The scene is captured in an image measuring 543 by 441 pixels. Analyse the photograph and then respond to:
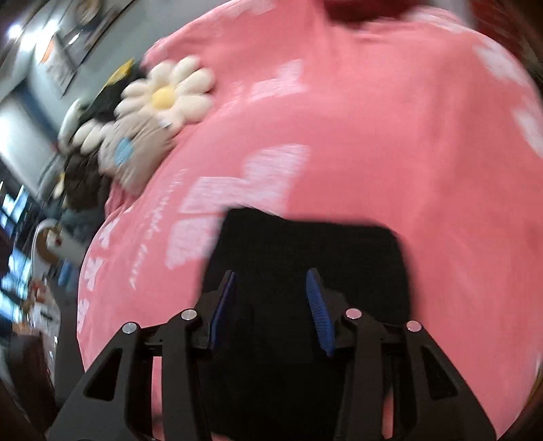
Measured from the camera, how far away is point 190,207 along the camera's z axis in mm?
332

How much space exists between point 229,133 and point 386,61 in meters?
0.465

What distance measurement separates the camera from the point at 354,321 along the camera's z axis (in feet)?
0.231

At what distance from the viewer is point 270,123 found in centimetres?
41.7

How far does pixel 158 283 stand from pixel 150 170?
442 millimetres

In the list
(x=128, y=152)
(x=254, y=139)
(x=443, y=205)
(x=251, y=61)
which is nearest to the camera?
(x=443, y=205)

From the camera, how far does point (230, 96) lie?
0.746 meters

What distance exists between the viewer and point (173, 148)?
605mm

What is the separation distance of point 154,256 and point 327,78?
2.217 feet

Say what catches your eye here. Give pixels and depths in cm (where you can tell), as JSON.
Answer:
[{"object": "daisy-shaped plush", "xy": [166, 95], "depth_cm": 74.8}, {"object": "garment", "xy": [305, 244]}]

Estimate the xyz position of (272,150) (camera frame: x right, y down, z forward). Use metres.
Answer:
(0.002, -0.120, 0.346)

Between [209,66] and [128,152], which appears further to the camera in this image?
[209,66]

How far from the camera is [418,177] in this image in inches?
9.40

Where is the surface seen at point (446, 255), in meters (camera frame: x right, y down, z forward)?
(0.197, 0.040, 0.170)

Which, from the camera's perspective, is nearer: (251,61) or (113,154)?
(113,154)

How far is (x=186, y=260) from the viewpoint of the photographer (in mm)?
265

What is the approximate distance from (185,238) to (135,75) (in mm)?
1145

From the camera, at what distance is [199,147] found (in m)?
0.503
